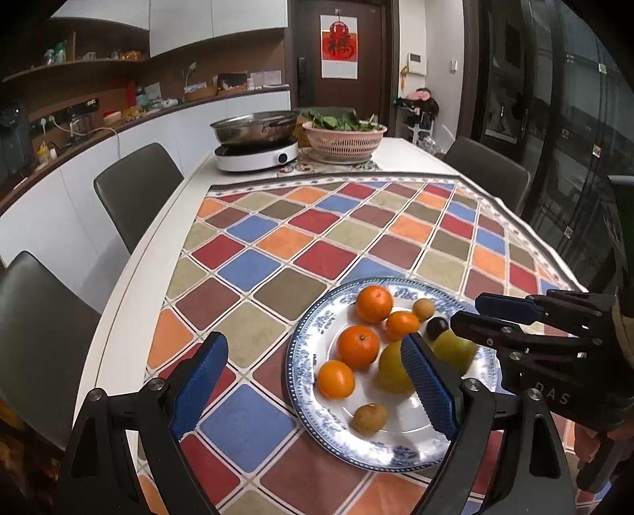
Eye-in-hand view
> Along the viewing direction, how far away is the point at 214,464?
0.147 metres
> quick q: the point at 413,139 farther from cam than the point at 391,408? Return a boolean.
true
> I'd like the distance from the camera to the point at 349,433.
0.165 metres
> Given 0.3 metres, is the point at 205,463 nearer the camera than that? Return a boolean.
true
> Depth difference? the point at 349,264 vs. the point at 375,360.
0.121 metres
> Estimate the real-world distance between the point at 349,433 and the point at 214,464.
0.120 metres
